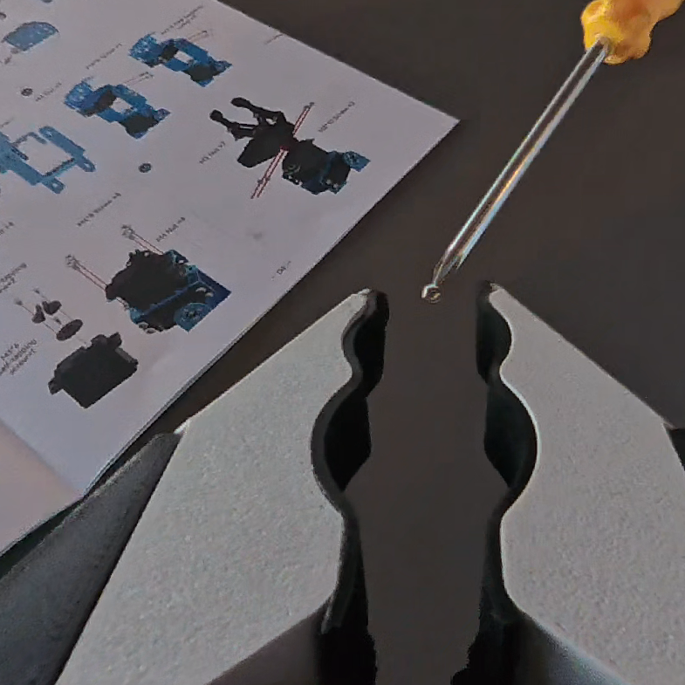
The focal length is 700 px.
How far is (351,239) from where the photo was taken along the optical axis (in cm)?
28.1

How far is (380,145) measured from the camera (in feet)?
0.998

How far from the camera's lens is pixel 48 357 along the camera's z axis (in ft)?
0.896

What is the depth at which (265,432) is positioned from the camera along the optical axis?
0.097 metres

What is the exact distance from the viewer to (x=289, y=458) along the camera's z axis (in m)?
0.092

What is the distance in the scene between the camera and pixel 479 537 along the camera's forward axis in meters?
0.213

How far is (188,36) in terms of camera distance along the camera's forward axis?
0.361 m

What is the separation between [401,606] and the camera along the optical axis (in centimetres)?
20.7

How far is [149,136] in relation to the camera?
328 mm
